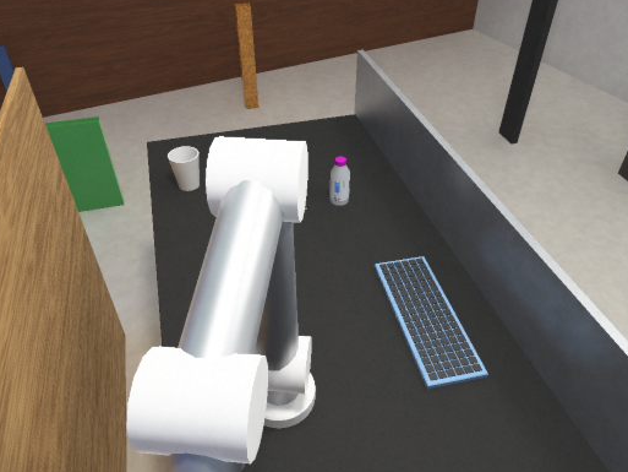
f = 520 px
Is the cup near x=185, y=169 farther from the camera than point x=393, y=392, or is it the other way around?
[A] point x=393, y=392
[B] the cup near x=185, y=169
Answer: [B]
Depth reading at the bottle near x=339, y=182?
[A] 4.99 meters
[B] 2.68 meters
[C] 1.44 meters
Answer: [C]
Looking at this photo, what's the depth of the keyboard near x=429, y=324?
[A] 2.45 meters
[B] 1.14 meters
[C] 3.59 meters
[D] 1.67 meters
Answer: [B]
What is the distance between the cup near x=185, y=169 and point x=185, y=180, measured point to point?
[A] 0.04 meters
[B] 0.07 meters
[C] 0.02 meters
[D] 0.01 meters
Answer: [A]
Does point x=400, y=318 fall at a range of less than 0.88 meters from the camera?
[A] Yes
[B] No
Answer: [B]
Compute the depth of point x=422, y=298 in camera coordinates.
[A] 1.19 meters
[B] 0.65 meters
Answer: [A]
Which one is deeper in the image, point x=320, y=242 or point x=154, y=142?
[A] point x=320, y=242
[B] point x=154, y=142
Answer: [B]
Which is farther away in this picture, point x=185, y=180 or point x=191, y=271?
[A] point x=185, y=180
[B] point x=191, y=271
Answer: [A]
